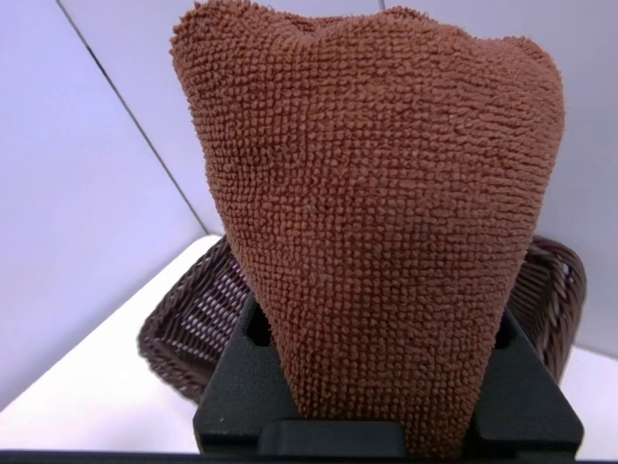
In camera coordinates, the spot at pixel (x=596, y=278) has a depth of 26.2 cm.
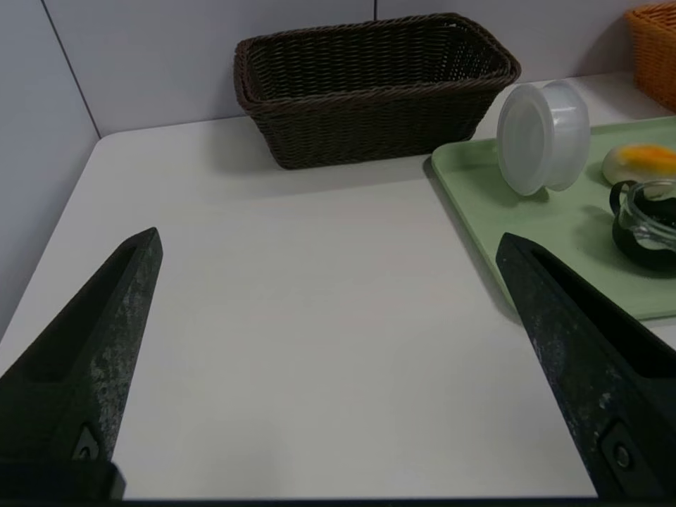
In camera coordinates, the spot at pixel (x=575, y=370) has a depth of 9.4 cm.
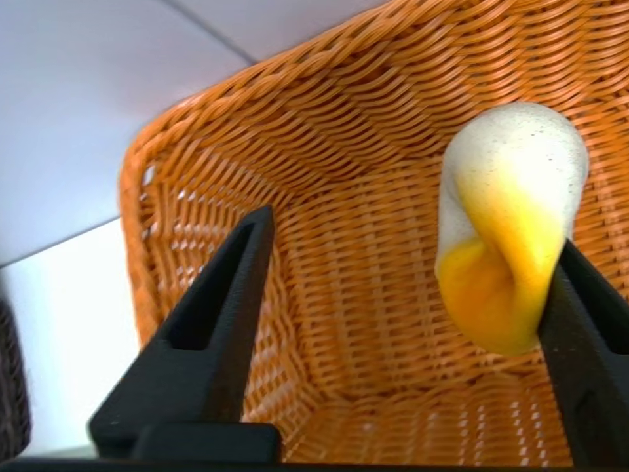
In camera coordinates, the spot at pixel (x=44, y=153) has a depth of 22.4 cm.
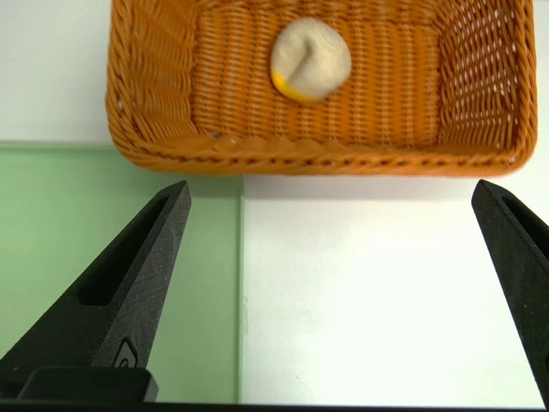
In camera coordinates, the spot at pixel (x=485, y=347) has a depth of 32.1 cm.
